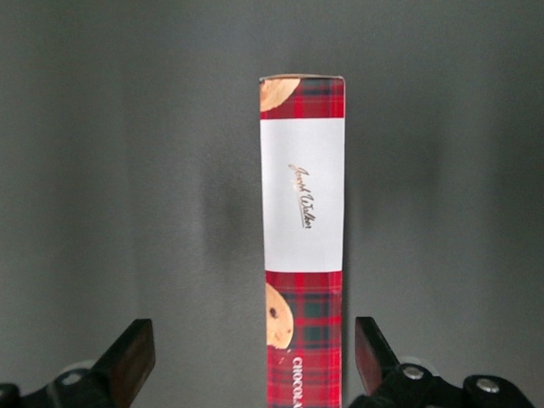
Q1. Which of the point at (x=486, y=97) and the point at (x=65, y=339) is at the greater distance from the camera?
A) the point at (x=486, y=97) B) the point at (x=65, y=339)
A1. B

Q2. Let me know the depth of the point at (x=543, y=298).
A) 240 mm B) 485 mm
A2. A

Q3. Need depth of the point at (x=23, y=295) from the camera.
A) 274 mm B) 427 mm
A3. A

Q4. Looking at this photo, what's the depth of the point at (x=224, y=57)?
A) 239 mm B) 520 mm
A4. A

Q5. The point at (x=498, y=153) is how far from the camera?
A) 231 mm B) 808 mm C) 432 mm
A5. A

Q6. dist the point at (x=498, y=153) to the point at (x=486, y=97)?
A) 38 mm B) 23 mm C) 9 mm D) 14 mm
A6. A

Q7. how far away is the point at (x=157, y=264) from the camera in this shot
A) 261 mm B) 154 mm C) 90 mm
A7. A

